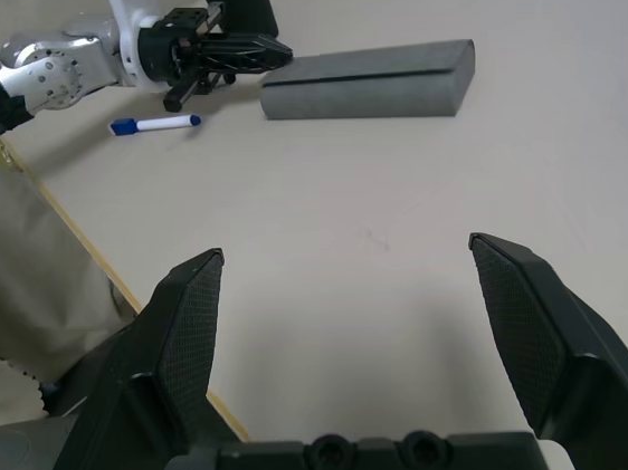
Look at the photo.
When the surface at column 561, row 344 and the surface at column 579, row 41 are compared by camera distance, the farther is the surface at column 579, row 41.
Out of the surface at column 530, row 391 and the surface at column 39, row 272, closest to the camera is the surface at column 530, row 391.
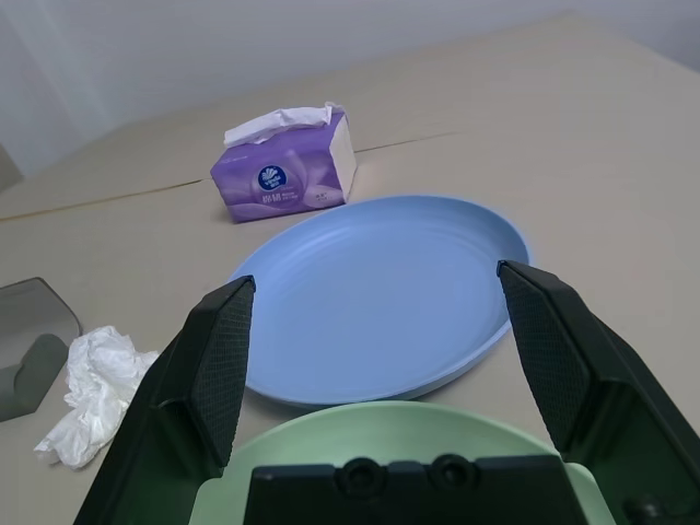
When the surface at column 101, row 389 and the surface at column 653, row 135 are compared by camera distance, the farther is the surface at column 653, row 135.
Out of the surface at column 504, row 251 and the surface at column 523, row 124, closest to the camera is the surface at column 504, row 251.
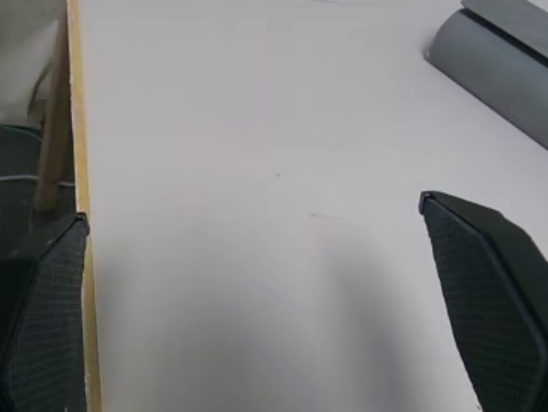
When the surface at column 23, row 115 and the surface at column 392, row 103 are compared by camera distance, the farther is the surface at column 23, row 115.
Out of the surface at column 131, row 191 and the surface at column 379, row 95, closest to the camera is the surface at column 131, row 191.
